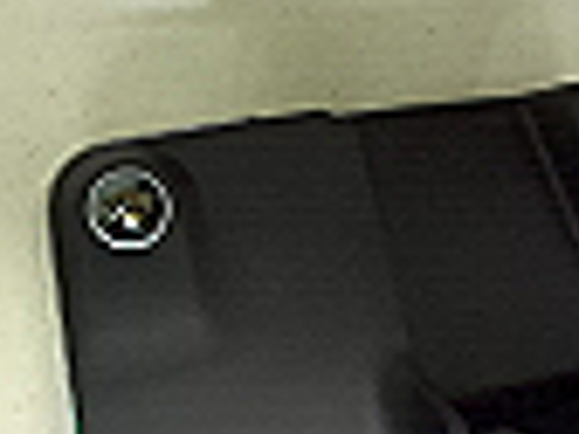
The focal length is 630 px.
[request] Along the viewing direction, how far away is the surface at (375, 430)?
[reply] Somewhere near 0.41 m.
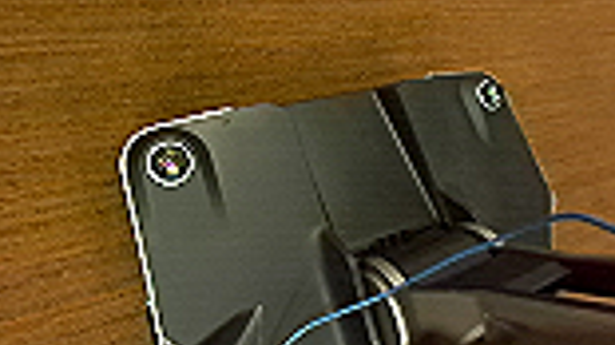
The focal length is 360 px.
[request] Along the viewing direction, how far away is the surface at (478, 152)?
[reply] Somewhere near 0.59 m.
